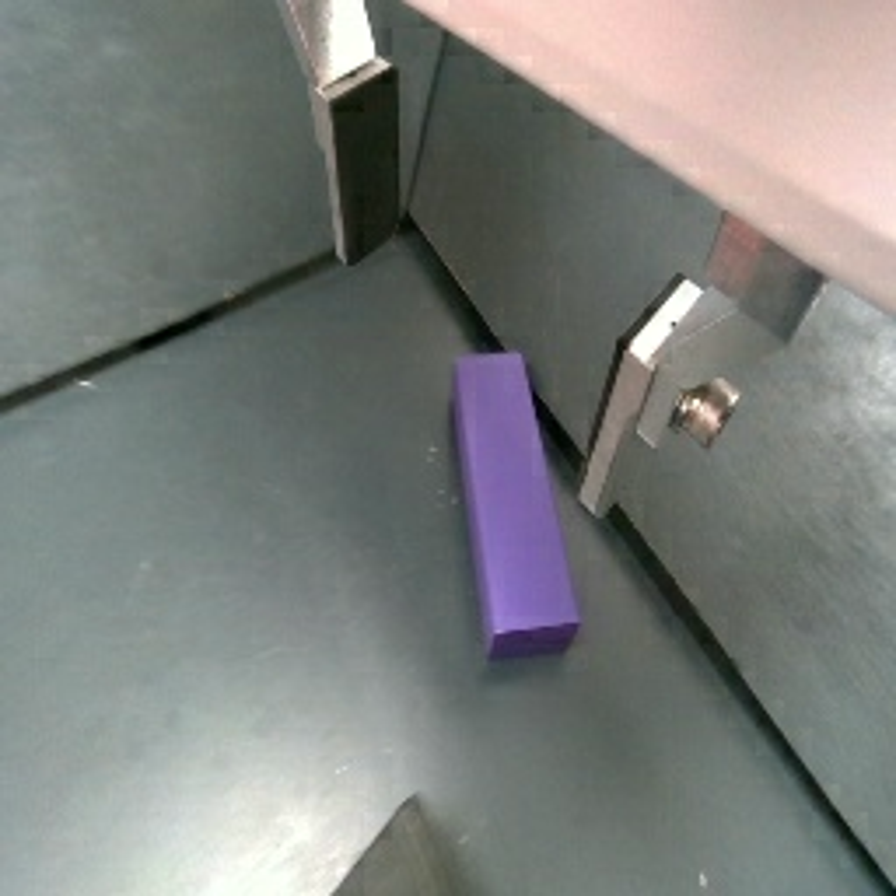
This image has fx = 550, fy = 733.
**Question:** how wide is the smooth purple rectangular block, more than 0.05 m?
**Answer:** no

